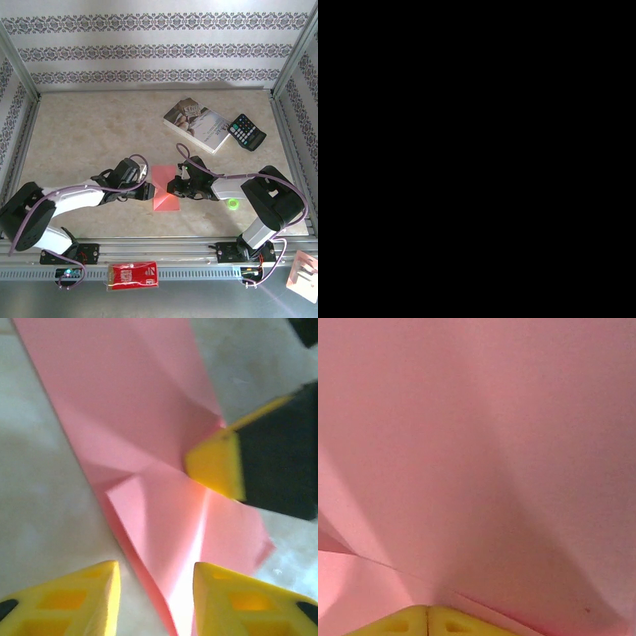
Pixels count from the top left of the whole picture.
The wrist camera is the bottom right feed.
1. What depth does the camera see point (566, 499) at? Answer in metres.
About 0.068 metres.
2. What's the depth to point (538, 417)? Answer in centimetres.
About 6.8 centimetres.
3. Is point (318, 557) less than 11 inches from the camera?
Yes.
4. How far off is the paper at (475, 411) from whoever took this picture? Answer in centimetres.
About 7.5 centimetres.
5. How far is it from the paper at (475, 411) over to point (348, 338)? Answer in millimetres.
About 41 millimetres.
